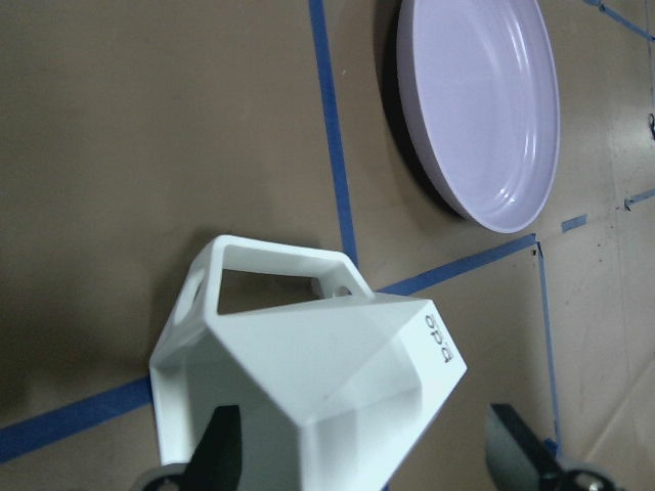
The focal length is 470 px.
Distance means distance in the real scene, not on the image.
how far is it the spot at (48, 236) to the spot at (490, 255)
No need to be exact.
My estimate is 29 centimetres.
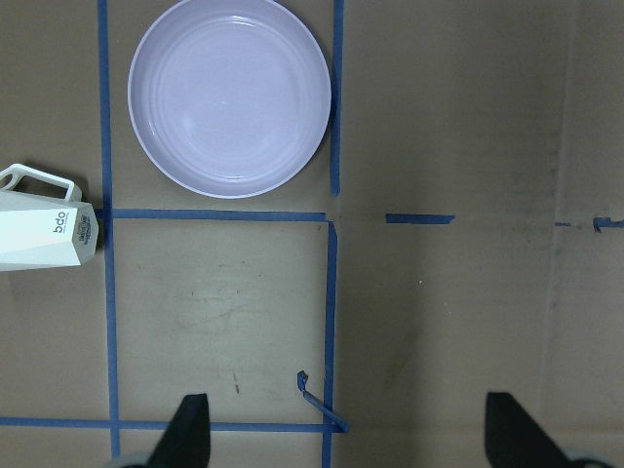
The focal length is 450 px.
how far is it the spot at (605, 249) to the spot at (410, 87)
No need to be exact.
My estimate is 27 centimetres.
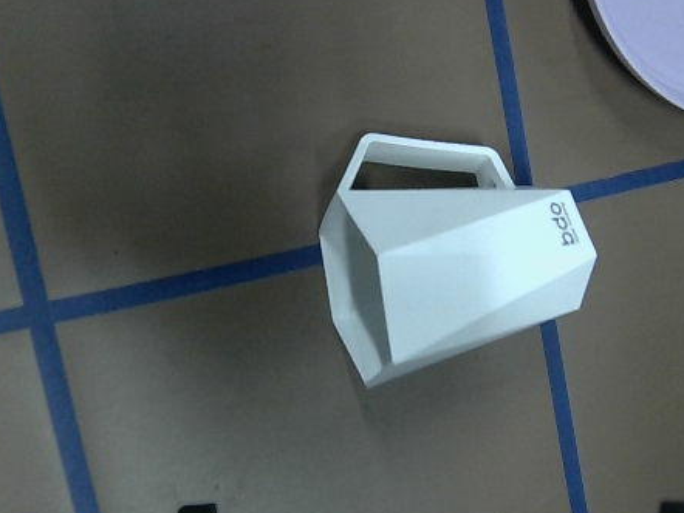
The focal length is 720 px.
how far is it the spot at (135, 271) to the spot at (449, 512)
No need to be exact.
My estimate is 20 centimetres.
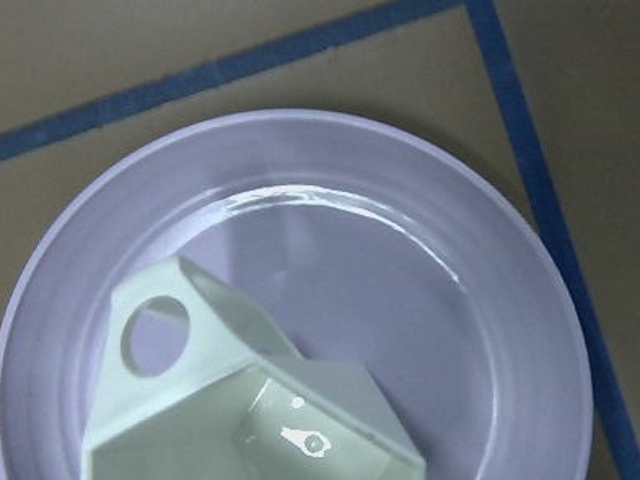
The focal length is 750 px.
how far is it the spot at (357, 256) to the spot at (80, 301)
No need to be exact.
My estimate is 10 centimetres.
